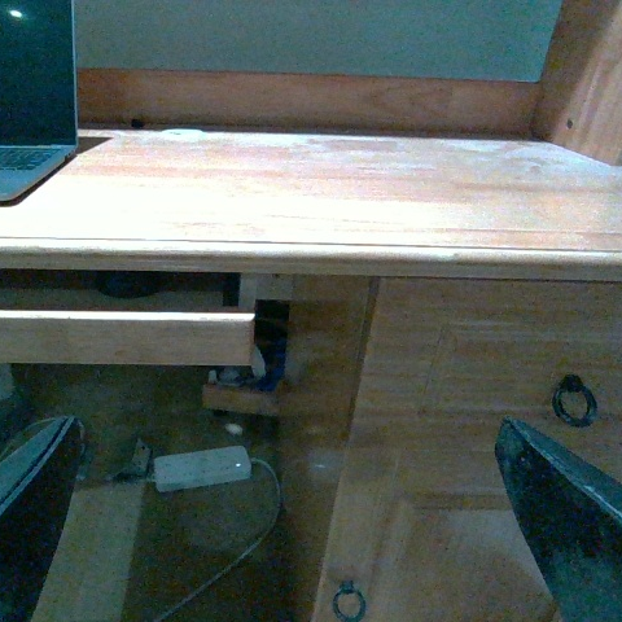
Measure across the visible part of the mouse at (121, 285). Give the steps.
Actual size ≈ 4.8 cm
Edge pixels: (96, 285), (158, 285)
Apparent size = 158 − 96 = 62 px
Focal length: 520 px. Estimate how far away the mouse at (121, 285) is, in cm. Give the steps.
Distance = focal length × actual size / apparent size = 520 × 4.8 / 62 = 40.3 cm
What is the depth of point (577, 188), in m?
0.563
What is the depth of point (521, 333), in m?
0.431
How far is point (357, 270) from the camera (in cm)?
38.9
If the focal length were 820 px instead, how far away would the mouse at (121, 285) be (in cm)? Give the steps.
Distance = focal length × actual size / apparent size = 820 × 4.8 / 62 = 63.5 cm
